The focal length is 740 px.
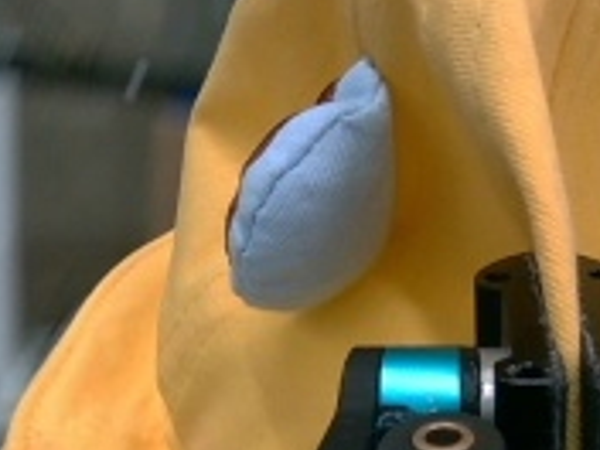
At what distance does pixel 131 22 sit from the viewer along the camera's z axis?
2973 millimetres

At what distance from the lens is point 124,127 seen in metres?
3.261

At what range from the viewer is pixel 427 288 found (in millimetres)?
145

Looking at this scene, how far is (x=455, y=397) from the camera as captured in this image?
0.268 ft

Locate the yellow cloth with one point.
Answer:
[547,127]
